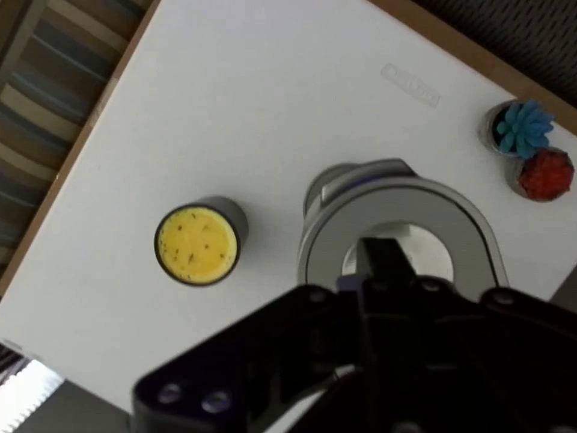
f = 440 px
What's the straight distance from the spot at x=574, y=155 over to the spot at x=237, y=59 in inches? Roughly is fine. 17 inches.
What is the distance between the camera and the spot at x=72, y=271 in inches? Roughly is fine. 23 inches.
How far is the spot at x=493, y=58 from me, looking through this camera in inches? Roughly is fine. 20 inches.
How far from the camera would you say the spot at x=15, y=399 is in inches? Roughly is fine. 40 inches.
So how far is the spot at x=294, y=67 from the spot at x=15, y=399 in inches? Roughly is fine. 39 inches.
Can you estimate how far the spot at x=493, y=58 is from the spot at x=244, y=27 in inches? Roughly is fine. 12 inches.
